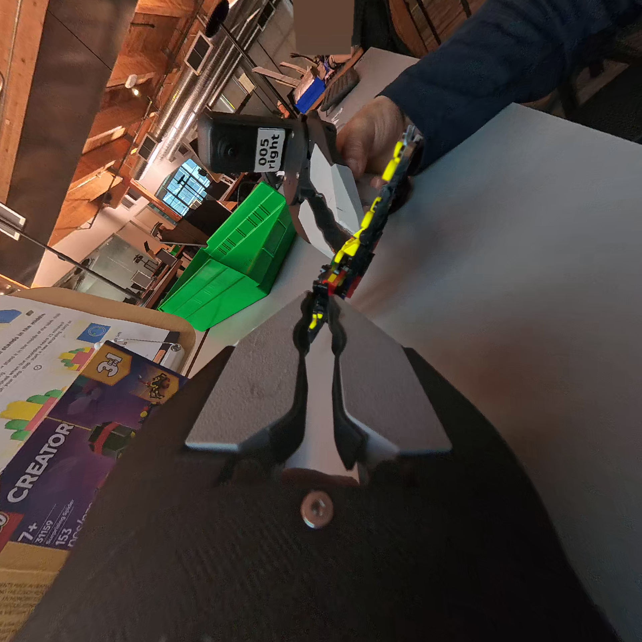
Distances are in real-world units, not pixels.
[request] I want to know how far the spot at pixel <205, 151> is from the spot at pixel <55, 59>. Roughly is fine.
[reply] 190 in
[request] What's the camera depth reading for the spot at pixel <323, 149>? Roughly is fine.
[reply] 8 in
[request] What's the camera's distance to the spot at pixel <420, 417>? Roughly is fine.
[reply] 3 in
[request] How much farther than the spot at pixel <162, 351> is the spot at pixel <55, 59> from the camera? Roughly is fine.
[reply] 103 in
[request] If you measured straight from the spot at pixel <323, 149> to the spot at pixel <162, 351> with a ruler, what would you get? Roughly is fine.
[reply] 13 in
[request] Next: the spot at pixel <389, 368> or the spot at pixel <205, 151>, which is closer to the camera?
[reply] the spot at pixel <389, 368>
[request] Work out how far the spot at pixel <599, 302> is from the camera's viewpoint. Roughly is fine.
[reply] 5 in
